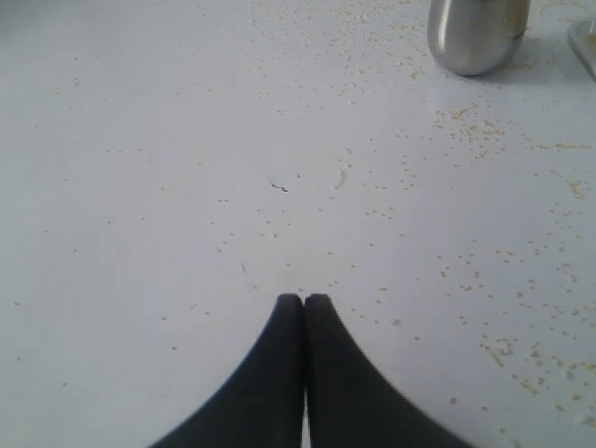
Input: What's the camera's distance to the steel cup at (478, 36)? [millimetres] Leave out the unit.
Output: 350
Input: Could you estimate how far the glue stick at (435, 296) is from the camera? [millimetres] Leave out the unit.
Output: Not found
